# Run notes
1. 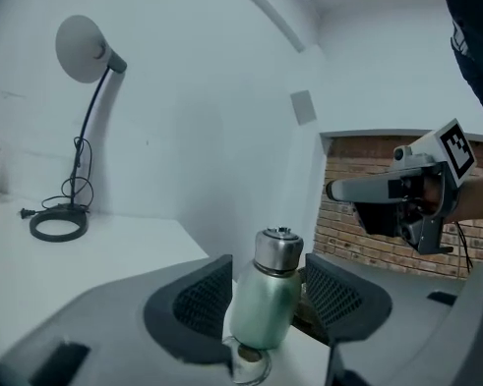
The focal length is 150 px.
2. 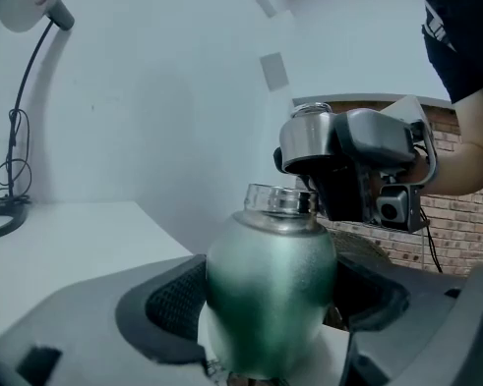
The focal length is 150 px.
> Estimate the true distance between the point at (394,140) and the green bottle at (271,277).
4.2 inches
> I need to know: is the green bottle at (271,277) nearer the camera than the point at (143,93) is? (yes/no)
Yes
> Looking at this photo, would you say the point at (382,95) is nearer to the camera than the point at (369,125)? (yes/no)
No
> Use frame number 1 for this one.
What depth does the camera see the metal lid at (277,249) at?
5.4 inches
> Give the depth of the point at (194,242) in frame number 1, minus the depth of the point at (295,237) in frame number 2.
13.8 inches
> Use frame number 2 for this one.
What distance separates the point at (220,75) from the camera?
22.5 inches
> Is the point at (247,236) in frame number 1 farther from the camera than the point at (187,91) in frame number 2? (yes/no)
Yes
